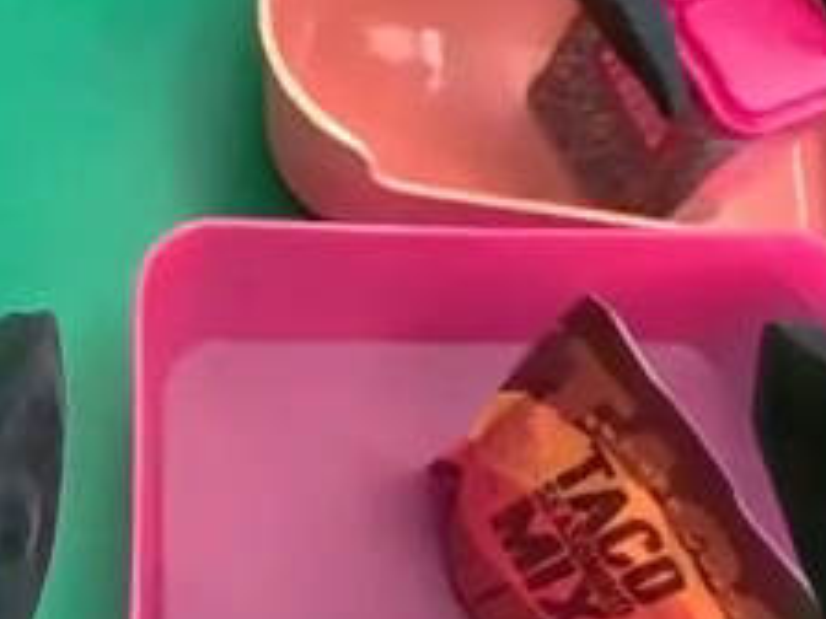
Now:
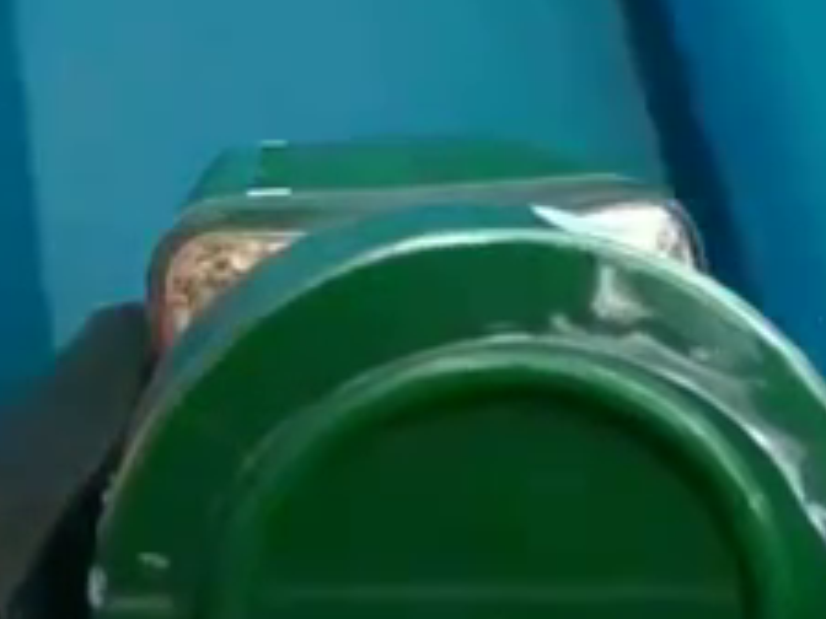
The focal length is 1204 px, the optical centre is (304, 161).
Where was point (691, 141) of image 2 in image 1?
out of view
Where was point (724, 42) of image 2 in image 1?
out of view
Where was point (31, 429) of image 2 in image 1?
on the gripper
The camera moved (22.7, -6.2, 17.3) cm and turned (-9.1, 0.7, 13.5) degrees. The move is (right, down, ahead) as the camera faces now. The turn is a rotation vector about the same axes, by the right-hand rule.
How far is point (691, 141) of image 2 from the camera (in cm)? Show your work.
In image 1: out of view, so can't triangulate
Depth: about 20.6 cm
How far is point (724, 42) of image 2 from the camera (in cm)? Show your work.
In image 1: out of view, so can't triangulate
Depth: about 19.5 cm
